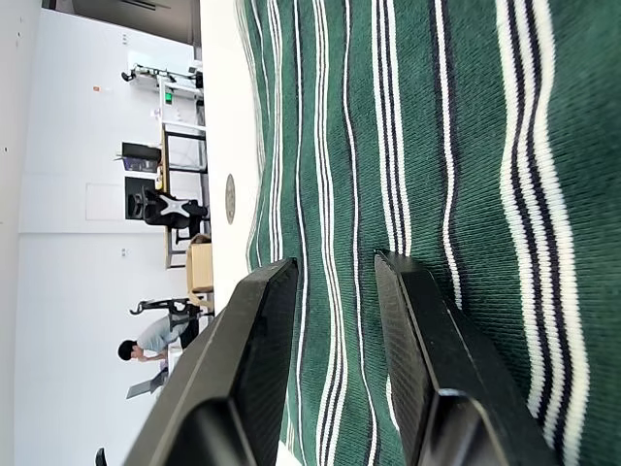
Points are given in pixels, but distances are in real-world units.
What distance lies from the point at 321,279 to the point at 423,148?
74 mm

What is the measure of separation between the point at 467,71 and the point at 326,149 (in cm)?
6.9

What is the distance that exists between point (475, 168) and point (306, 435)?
145 millimetres

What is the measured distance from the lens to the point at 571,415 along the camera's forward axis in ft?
0.20

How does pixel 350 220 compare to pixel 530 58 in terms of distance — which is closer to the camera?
pixel 530 58

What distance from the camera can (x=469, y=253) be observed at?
7.9cm

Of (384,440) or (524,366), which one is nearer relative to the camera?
(524,366)

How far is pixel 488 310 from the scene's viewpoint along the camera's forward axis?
7.5 cm

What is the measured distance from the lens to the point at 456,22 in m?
0.08

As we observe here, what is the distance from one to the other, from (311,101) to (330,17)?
0.04 meters

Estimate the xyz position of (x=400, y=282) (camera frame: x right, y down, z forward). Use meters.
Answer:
(0.020, 0.008, 0.073)

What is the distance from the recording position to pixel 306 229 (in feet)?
0.51

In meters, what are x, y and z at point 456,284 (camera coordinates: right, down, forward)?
(0.038, 0.010, 0.082)

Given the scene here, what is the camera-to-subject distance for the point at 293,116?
16.9cm

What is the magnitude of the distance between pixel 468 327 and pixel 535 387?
2.4 centimetres

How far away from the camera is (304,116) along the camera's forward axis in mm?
156

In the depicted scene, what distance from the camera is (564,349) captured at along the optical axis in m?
0.06

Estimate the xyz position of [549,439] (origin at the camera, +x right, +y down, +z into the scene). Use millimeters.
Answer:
(50, 41, 63)

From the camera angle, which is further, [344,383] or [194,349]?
[344,383]

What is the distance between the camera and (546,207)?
6.4 centimetres

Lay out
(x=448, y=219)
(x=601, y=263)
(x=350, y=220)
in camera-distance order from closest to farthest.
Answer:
(x=601, y=263) < (x=448, y=219) < (x=350, y=220)

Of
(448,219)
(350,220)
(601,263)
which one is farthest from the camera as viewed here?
(350,220)

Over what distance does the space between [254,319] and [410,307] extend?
3.5cm
